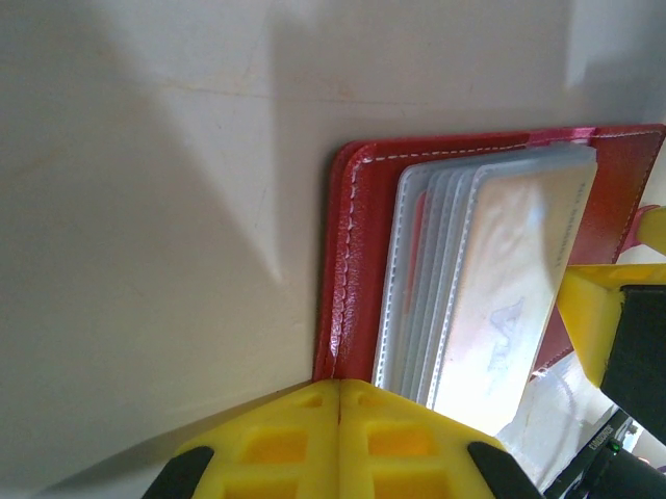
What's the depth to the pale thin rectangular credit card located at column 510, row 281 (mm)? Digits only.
99
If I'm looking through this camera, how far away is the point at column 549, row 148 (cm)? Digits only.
10.3
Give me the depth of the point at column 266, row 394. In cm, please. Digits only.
8.1
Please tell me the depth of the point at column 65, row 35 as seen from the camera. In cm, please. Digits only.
4.2
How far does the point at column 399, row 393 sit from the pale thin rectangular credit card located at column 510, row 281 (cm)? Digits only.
3.8
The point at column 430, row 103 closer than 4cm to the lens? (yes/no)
No.
